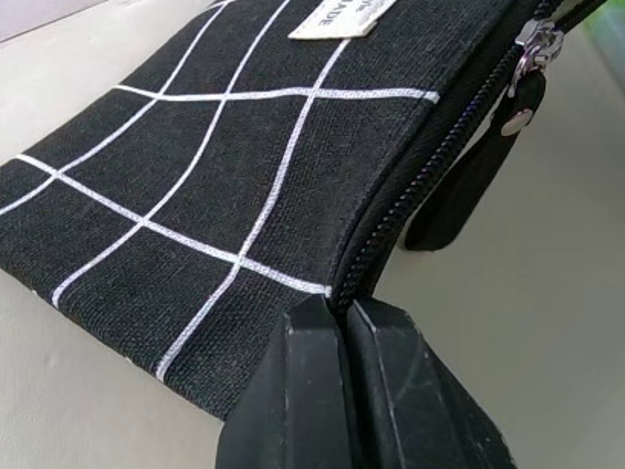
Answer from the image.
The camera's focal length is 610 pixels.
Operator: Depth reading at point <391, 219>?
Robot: 0.104 m
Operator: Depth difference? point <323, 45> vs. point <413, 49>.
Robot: 0.021 m
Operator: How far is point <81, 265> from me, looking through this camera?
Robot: 0.146 m
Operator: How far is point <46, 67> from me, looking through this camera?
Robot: 0.207 m
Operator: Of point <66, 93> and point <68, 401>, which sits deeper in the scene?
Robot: point <66, 93>
